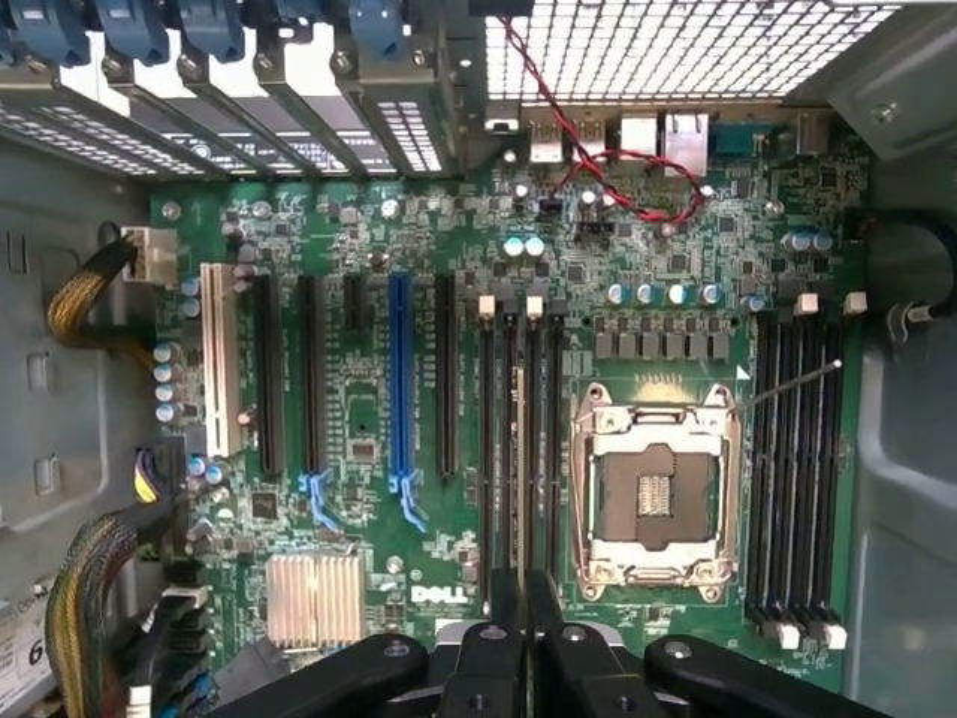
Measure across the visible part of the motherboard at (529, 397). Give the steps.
True size ≈ 31.9 cm
Edge pixels: (158, 383), (855, 410)
Apparent size = √((855 − 158)² + (410 − 383)²) = 698 px
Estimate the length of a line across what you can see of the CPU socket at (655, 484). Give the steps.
True size ≈ 8.4 cm
Edge pixels: (654, 584), (656, 405)
Apparent size = √((656 − 654)² + (584 − 405)²) = 179 px
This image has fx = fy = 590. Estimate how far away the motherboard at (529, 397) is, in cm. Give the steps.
Distance = focal length × true size / apparent size = 590 × 31.9 / 698 = 27.0 cm
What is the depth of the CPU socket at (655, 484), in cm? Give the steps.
Distance = focal length × true size / apparent size = 590 × 8.4 / 179 = 27.7 cm
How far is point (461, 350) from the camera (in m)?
0.269
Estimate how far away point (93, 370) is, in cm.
24.1
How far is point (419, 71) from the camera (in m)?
0.153
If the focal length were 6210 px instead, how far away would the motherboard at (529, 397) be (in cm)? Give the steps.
Distance = focal length × true size / apparent size = 6210 × 31.9 / 698 = 283.8 cm
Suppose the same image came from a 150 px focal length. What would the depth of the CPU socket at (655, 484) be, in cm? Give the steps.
Distance = focal length × true size / apparent size = 150 × 8.4 / 179 = 7.0 cm
